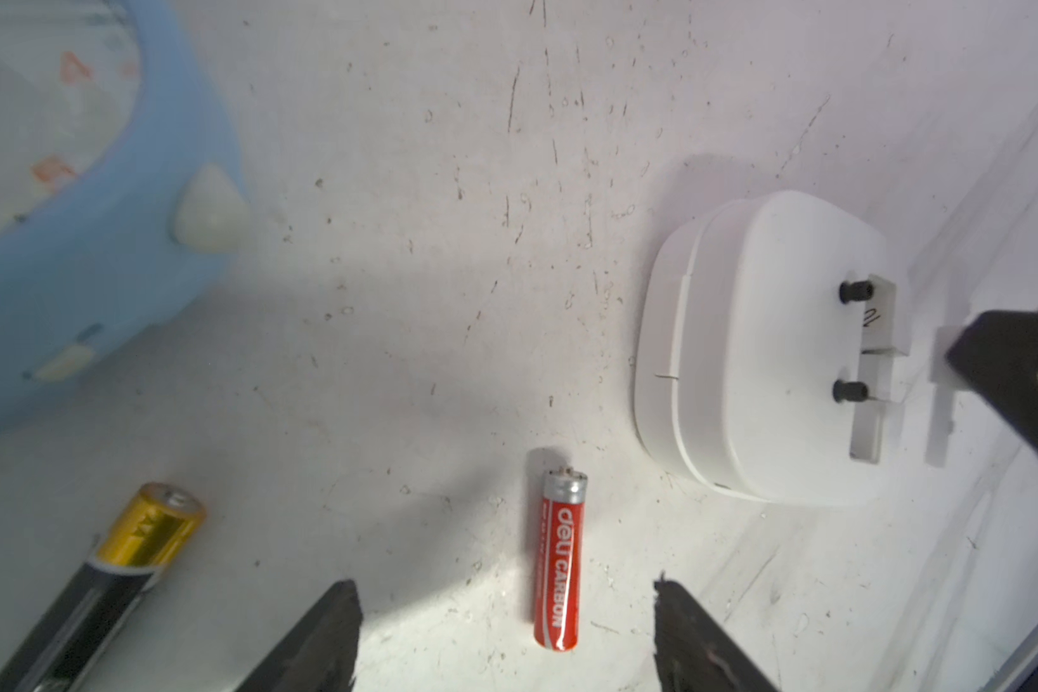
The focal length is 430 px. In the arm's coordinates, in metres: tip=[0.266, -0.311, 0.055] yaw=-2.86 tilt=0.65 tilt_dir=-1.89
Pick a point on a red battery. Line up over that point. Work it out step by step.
Red battery: pixel (557, 561)
Spot straight below the gripper: (464, 552)
Gap right in the picture ≈ 0.026 m
Gap up in the picture ≈ -0.003 m
Picture right, in the arm's axes = (cos(yaw), sin(yaw)) = (cos(-2.86), sin(-2.86)) = (-0.961, -0.278)
Picture up, in the arm's axes = (-sin(yaw), cos(yaw)) = (0.278, -0.961)
Move = gap right * picture right + gap up * picture up = 0.026 * (-0.961, -0.278) + (-0.003) * (0.278, -0.961) = (-0.026, -0.004) m
New position = tip + move = (0.266, -0.311) + (-0.026, -0.004) = (0.240, -0.315) m
Length of the move = sqrt((-0.026)^2 + (-0.004)^2) = 0.026 m
Lined up already (within 0.02 m)? 0.026 >= 0.02, so no
